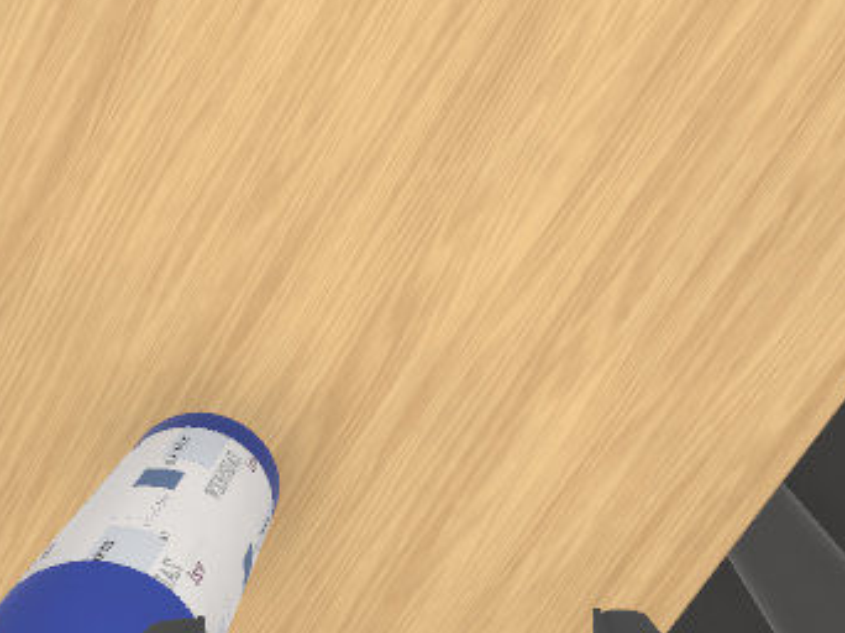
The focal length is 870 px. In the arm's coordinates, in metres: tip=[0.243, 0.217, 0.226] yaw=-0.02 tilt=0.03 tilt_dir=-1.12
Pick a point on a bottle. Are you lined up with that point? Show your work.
Bottle: pixel (114, 584)
Going straight down, the gripper lands at: (423, 316)
Error right in the picture ≈ -0.075 m
Error up in the picture ≈ -0.038 m
Picture right, in the arm's axes = (cos(yaw), sin(yaw)) = (cos(-0.02), sin(-0.02)) = (1.000, -0.020)
Picture up, in the arm's axes = (-sin(yaw), cos(yaw)) = (0.020, 1.000)
Move = error right · picture right + error up · picture up = -0.075 · (1.000, -0.020) + (-0.038) · (0.020, 1.000) = (-0.076, -0.036) m
Goal = tip + move = (0.243, 0.217) + (-0.076, -0.036) = (0.167, 0.181) m
Distance to move = √((-0.076)² + (-0.036)²) = 0.084 m
Lined up (within 0.02 m)? 0.084 ≥ 0.02, so no
